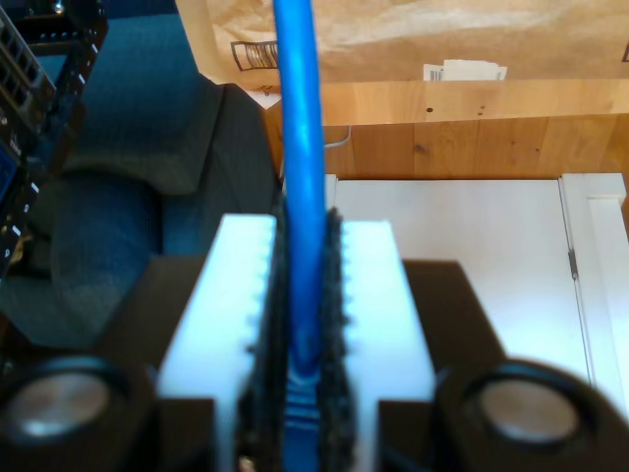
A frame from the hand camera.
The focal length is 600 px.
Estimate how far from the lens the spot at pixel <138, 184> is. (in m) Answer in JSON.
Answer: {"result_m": 1.204}
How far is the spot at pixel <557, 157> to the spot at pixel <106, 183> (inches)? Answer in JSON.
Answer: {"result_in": 55.6}
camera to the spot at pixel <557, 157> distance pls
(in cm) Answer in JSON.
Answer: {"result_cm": 193.3}
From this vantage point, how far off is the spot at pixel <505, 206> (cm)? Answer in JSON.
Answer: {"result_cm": 197.7}
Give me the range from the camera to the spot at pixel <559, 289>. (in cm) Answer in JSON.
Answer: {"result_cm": 180.4}
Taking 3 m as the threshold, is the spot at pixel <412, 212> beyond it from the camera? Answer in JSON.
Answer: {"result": false}
